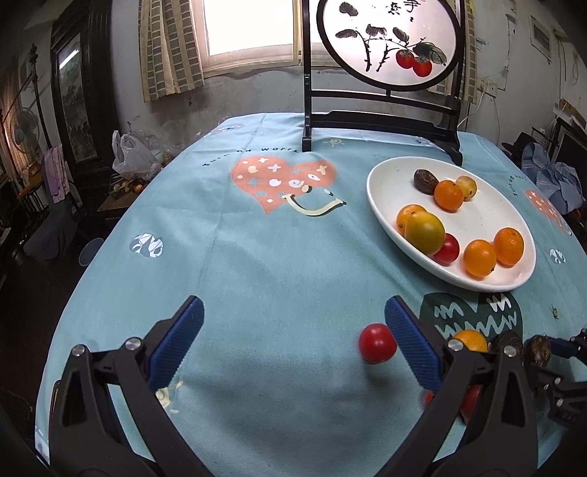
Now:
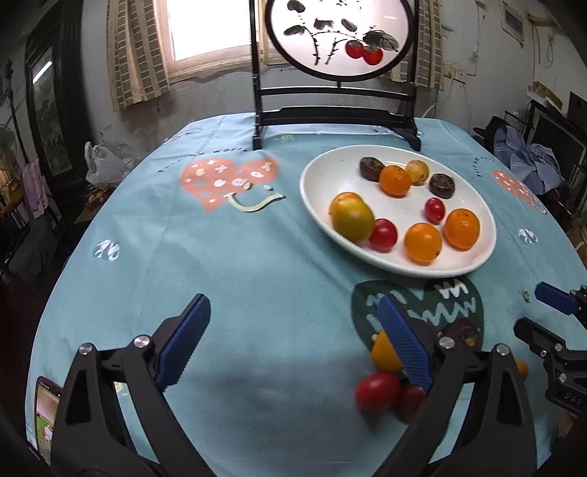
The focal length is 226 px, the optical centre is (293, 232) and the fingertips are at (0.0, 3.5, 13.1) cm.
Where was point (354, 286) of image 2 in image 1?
[423, 298]
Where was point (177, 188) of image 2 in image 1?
[228, 184]
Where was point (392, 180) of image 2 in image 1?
[447, 195]
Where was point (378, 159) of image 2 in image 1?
[431, 173]
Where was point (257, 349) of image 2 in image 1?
[332, 360]
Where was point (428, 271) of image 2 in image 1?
[484, 285]
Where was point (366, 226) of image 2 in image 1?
[440, 239]
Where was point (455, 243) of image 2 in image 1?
[502, 260]
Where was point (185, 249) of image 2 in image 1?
[245, 251]
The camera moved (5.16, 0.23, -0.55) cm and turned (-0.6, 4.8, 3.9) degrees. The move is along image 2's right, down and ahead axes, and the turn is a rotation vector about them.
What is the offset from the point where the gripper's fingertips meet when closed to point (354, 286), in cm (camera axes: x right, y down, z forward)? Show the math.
In image 1: (423, 298)
Lens distortion: too large to triangulate
Depth ≈ 18.8 cm
Right of the camera ≈ 5.3 cm
Down from the camera ≈ 4.7 cm
From the fingertips = (right, down, depth) − fingertips = (5.3, 4.7, 18.8) − (0.0, 3.5, 13.1) = (5.3, 1.2, 5.7) cm
If I closed now, would that point be between the fingertips? no
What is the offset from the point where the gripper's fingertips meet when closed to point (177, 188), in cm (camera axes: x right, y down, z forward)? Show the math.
In image 1: (228, 184)
Lens distortion: too large to triangulate
Depth ≈ 29.8 cm
Right of the camera ≈ -17.3 cm
Down from the camera ≈ -6.5 cm
From the fingertips = (right, down, depth) − fingertips = (-17.3, -6.5, 29.8) − (0.0, 3.5, 13.1) = (-17.3, -10.0, 16.7) cm
If I closed now, would that point be between the fingertips? no
